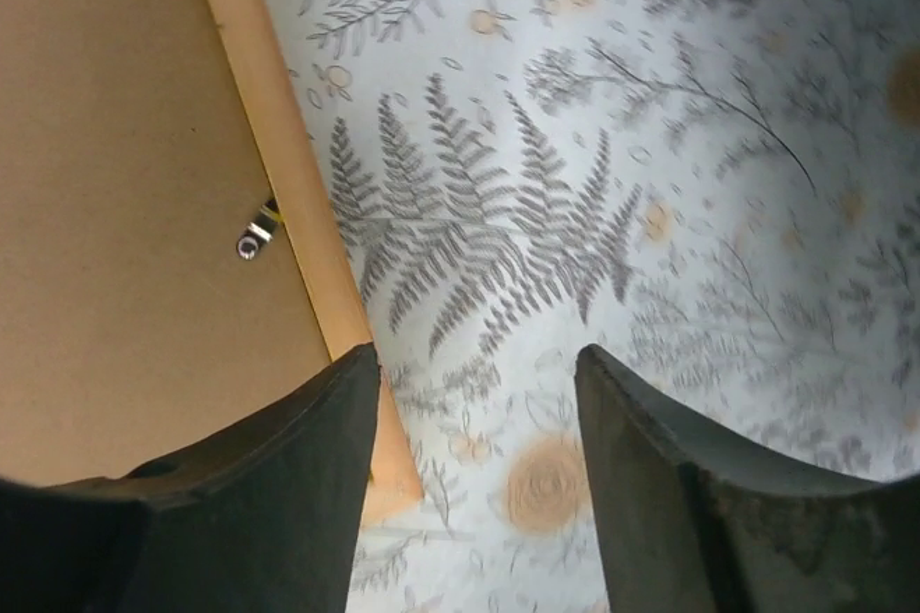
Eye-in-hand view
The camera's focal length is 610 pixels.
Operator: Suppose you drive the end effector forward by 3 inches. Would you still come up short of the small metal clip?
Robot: No
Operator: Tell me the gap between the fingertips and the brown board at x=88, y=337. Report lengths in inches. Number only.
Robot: 4.8
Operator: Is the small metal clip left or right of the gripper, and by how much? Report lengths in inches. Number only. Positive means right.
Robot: -2.6
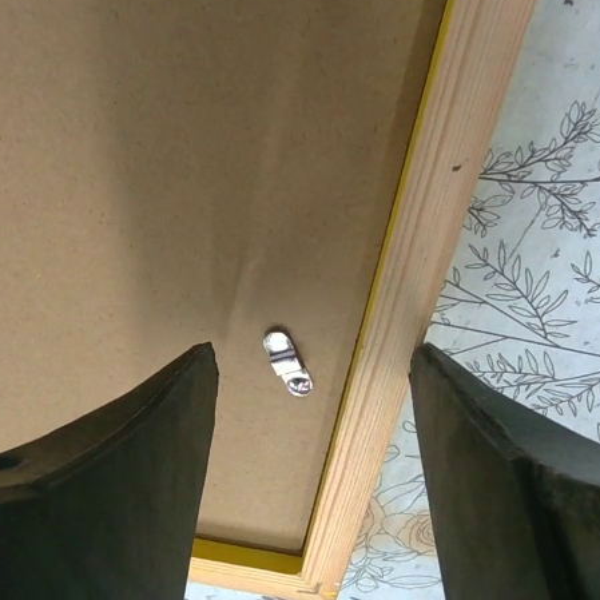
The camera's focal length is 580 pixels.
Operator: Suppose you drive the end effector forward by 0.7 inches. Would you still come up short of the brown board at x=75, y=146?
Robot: Yes
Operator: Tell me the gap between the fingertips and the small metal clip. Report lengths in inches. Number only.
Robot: 0.7
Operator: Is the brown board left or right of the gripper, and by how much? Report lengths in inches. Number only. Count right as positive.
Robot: -2.2
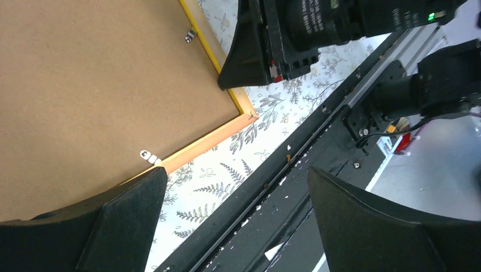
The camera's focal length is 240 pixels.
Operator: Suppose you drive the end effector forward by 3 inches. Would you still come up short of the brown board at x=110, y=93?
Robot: Yes
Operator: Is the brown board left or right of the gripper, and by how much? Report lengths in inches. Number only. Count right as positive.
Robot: -5.0
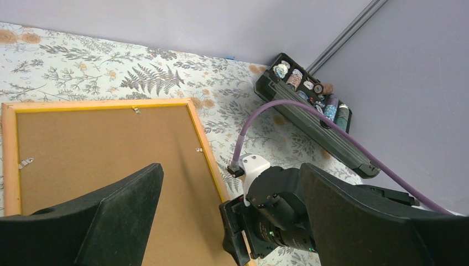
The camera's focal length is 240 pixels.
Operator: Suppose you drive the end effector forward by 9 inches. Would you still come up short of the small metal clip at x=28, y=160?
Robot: No
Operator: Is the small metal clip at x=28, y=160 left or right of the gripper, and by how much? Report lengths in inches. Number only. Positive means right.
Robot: -12.8
